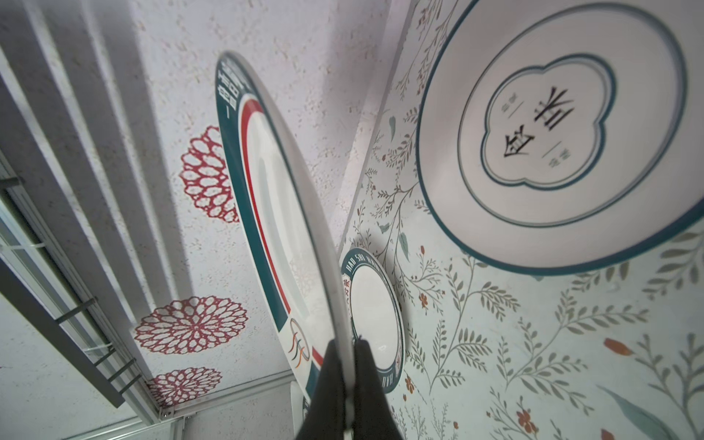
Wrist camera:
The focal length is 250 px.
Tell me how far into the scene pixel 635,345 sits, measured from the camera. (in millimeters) 124 millimeters.
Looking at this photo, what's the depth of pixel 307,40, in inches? 11 inches.
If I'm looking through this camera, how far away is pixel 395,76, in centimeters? 29 centimeters.
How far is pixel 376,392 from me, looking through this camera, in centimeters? 7 centimeters.
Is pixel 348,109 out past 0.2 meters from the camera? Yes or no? Yes.
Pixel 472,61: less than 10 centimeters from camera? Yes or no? No.
